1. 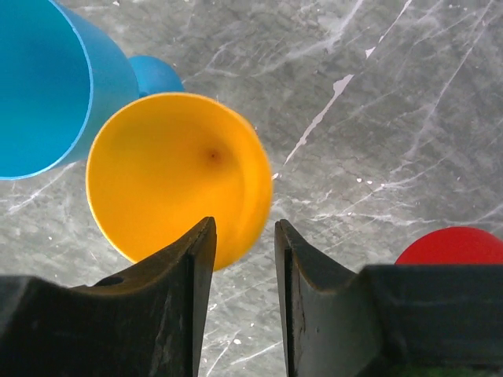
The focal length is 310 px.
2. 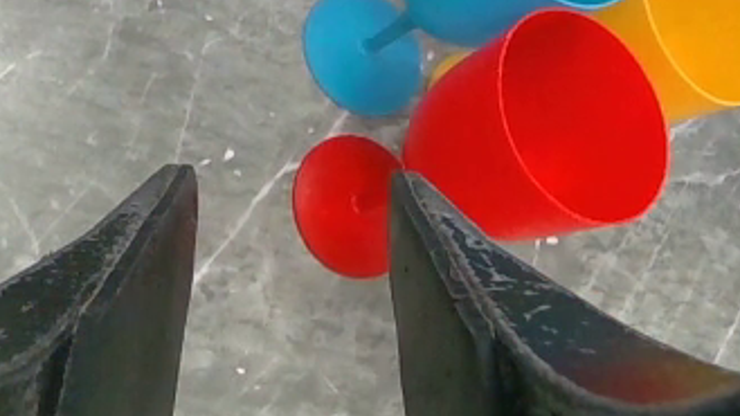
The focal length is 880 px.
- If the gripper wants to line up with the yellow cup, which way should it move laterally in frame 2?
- Right
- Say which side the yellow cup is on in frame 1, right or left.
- Left
